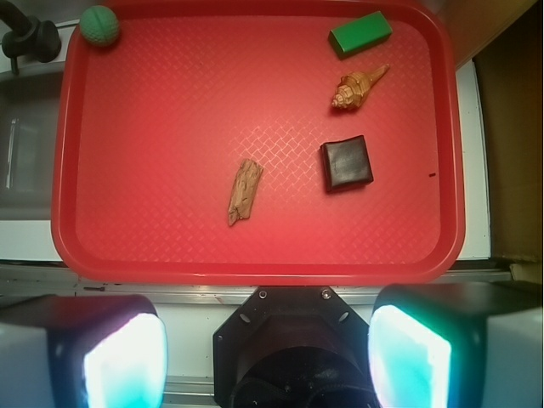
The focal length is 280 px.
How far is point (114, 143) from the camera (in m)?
0.279
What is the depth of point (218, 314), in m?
0.266
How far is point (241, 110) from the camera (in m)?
0.277
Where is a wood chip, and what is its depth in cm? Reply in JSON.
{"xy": [244, 192], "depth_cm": 25.8}
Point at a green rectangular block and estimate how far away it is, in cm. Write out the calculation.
Position in the image: (360, 34)
Opposite edges: (354, 20), (366, 49)
Size in the image = sqrt((366 - 354)^2 + (49 - 20)^2) = 31 px
True size: about 3.1 cm
Distance = focal length * true size / size in the image = 280 * 3.1 / 31 = 28.0 cm
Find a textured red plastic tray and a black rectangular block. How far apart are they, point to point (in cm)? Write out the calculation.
Textured red plastic tray: pixel (255, 246), depth: about 26.8 cm
Black rectangular block: pixel (346, 164), depth: about 25.1 cm
Difference across the image: about 11.2 cm
Depth difference = 26.8 - 25.1 = 1.7 cm
Distance = sqrt(difference across the image^2 + depth difference^2) = sqrt(11.2^2 + 1.7^2) = 11.3 cm
